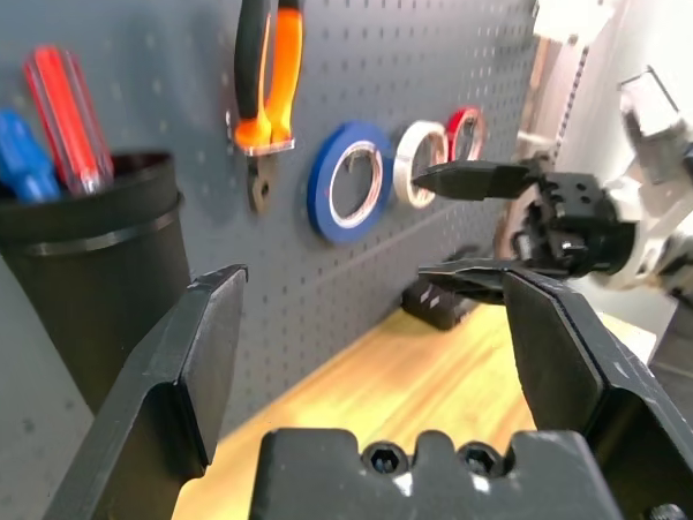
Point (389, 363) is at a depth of 54.0 centimetres.
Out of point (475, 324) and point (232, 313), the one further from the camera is point (475, 324).
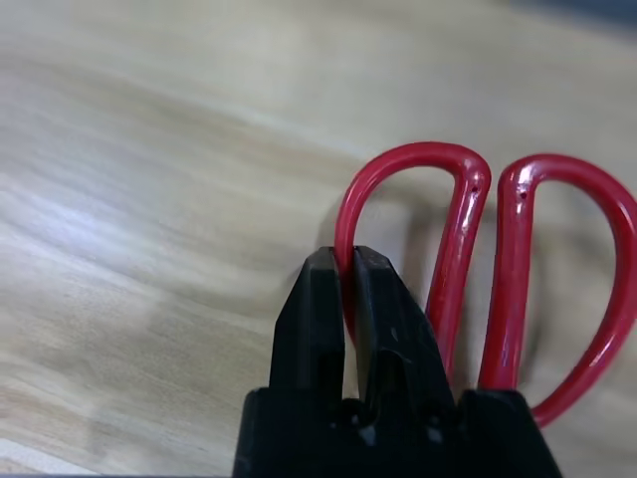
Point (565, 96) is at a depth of 16.5 centimetres.
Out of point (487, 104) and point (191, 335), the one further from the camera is point (487, 104).
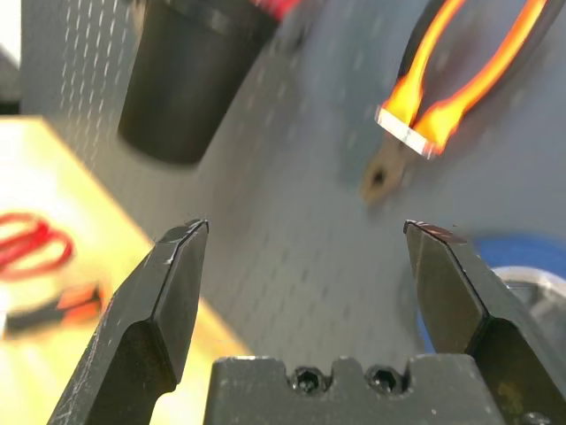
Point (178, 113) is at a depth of 22.2 centimetres.
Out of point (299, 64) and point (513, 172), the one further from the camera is point (299, 64).
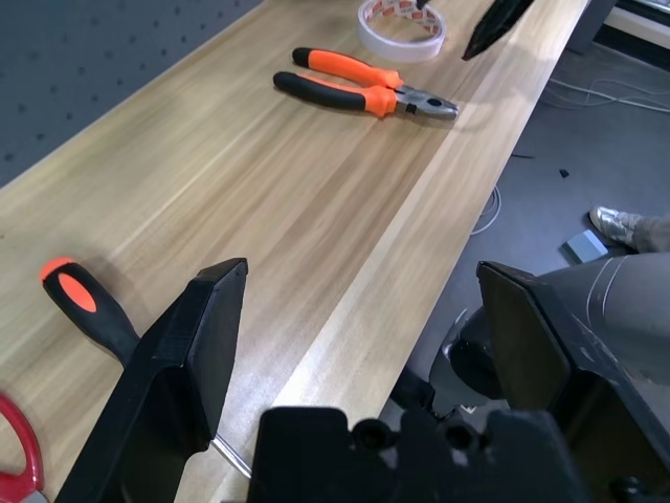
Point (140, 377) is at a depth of 7.6 centimetres.
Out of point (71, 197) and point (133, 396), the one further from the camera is point (71, 197).
